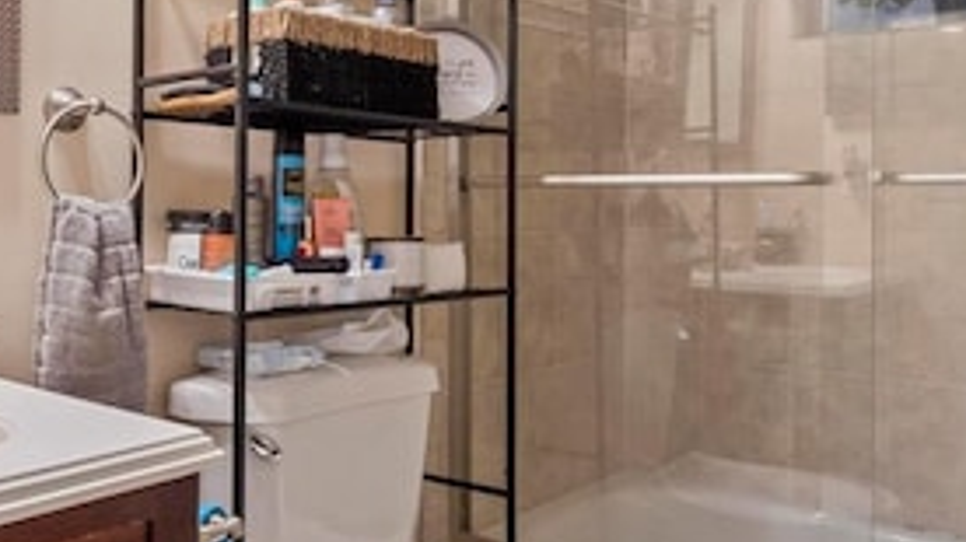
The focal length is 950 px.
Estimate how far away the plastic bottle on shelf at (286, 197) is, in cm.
148.0
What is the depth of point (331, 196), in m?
1.513
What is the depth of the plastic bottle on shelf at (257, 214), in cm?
149.1
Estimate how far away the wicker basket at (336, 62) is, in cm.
138.4
